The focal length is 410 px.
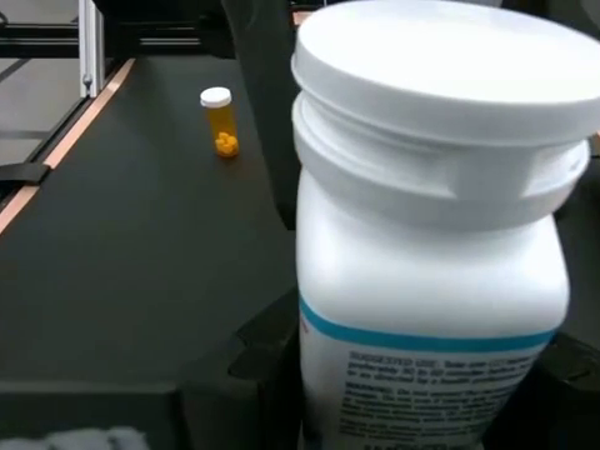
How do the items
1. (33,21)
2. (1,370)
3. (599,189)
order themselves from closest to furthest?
(1,370), (599,189), (33,21)

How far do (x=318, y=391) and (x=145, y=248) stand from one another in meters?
0.29

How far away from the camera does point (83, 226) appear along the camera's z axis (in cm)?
35.1

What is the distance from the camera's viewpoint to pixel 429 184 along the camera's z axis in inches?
1.90

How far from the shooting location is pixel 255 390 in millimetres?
56

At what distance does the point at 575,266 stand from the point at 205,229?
0.29m

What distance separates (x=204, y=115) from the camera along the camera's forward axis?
0.46 m

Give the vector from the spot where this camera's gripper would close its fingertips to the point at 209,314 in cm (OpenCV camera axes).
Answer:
(-8.2, 4.2, 17.5)

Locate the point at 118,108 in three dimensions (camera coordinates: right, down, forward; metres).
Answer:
(-0.206, -0.134, 0.484)

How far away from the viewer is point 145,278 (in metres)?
0.31

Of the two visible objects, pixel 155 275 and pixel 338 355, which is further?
pixel 155 275

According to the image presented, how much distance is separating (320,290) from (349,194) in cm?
1.4

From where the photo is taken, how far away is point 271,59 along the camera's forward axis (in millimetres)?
83

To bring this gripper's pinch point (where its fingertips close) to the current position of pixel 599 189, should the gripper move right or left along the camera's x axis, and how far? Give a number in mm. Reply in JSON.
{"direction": "right", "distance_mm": 252}

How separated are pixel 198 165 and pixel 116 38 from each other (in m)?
0.29

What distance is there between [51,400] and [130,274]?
0.29 m

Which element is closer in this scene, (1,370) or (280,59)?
(280,59)

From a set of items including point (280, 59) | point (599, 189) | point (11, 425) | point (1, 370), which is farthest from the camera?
point (599, 189)

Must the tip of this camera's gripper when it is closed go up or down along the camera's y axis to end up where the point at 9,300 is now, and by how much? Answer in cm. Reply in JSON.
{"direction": "down", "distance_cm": 3.4}

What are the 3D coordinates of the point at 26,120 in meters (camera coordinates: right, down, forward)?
(-1.258, -0.483, 1.995)

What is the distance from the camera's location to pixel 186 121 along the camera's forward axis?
455 millimetres

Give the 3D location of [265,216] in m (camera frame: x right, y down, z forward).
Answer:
(-0.028, -0.007, 0.345)

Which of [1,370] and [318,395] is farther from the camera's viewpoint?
[1,370]

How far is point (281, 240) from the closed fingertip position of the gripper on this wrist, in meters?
0.22

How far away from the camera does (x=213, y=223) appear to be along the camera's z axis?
34.5 centimetres

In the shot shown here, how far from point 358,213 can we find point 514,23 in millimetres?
38

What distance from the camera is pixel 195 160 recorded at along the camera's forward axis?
1.330 feet
